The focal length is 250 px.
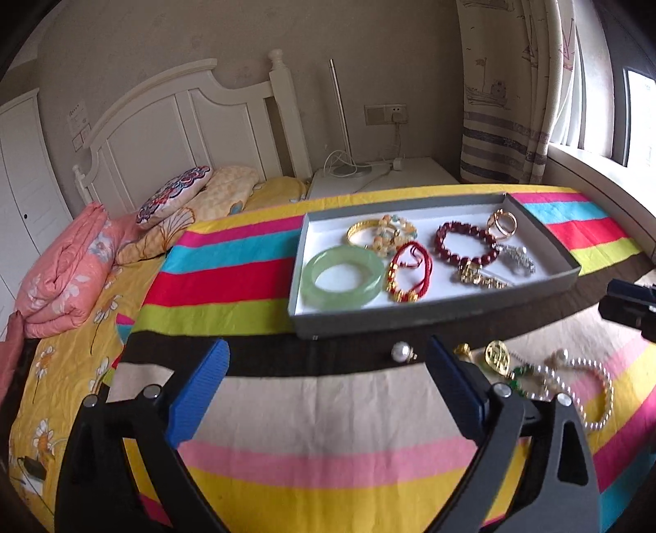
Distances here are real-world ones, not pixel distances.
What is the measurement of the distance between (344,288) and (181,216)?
2.365 feet

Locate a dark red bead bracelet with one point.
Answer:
(468,246)

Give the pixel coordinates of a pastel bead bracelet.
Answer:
(381,236)

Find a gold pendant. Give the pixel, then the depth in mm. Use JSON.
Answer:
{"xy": [496, 355], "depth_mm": 148}

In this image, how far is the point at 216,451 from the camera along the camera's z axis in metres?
0.134

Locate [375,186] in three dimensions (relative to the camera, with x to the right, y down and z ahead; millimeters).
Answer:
(155, -266, 768)

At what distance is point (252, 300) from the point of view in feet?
0.825

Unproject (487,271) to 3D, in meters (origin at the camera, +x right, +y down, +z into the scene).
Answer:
(0.161, 0.002, 0.217)

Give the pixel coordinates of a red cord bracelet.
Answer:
[410, 275]

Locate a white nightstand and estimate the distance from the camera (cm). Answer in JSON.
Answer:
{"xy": [381, 181], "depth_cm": 79.4}

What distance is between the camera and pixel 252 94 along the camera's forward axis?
789mm

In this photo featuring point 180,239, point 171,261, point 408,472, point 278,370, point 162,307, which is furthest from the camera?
point 180,239

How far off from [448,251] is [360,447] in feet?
0.653

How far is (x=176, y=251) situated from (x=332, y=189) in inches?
22.66

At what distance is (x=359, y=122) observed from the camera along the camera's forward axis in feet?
2.914

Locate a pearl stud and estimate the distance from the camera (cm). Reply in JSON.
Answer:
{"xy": [400, 351], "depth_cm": 16.8}

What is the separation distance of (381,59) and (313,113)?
367 millimetres

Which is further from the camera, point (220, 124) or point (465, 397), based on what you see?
point (220, 124)

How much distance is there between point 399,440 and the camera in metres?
0.127

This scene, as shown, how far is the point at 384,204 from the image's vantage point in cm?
30.3

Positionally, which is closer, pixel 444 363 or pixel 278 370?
pixel 444 363

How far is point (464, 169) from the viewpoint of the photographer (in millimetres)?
708

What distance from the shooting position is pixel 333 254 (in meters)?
0.255
